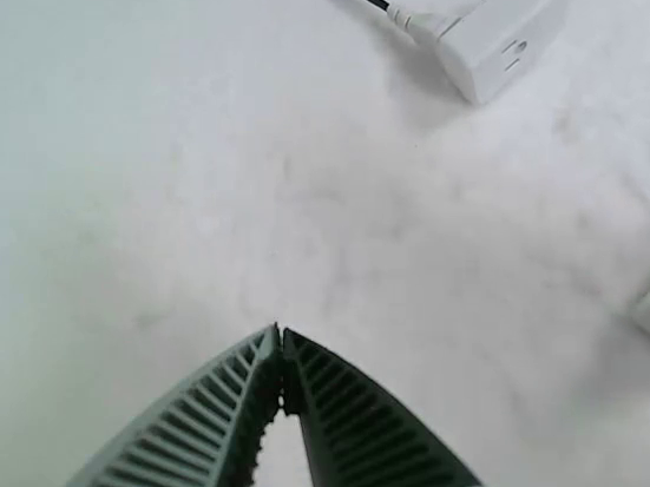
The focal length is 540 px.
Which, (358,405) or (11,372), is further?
(11,372)

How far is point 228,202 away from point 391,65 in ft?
0.263

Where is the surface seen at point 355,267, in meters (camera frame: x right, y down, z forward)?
(0.011, 0.008, 0.186)

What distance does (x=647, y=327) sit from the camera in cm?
17.2

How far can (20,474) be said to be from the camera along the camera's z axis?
7.00 inches

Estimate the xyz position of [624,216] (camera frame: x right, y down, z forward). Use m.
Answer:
(0.098, -0.009, 0.181)

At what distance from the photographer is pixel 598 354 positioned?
0.561 feet

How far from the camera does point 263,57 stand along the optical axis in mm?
211

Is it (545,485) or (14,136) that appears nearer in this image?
(545,485)

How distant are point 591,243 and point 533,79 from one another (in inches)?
2.44

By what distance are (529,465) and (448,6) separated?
6.41 inches

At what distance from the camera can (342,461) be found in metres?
0.087

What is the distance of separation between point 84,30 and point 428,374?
195 millimetres

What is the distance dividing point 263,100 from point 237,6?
4.5 centimetres

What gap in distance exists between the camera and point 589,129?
190mm

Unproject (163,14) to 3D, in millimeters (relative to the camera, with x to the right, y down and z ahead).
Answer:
(-67, -95, 221)

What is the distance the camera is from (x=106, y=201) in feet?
0.663

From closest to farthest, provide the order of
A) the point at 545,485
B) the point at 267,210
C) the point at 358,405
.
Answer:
the point at 358,405 < the point at 545,485 < the point at 267,210

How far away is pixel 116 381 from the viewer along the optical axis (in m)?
0.183

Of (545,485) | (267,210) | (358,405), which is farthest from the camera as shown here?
(267,210)

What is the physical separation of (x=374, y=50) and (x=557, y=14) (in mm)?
64

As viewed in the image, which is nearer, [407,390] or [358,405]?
[358,405]

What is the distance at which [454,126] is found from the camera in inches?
7.68
